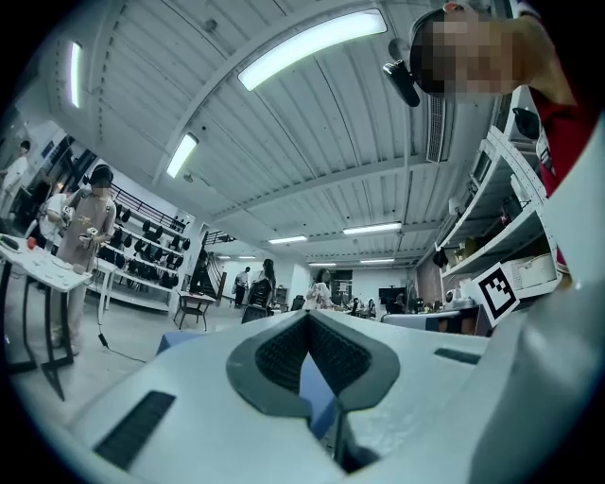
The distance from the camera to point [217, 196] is 307 centimetres.
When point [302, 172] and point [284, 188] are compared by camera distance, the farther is point [284, 188].
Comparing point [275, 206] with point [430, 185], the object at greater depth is point [275, 206].
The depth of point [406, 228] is 326 centimetres.
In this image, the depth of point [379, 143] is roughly 159 centimetres.
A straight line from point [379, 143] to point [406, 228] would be 256 centimetres long.
